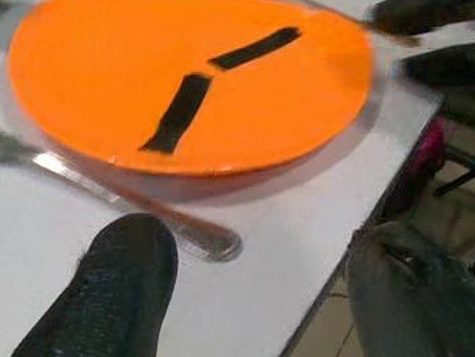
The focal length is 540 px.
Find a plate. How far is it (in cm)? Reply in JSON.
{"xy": [156, 80], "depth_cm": 33.0}
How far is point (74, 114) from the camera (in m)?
0.295
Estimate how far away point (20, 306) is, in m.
0.209
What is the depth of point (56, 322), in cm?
6.7
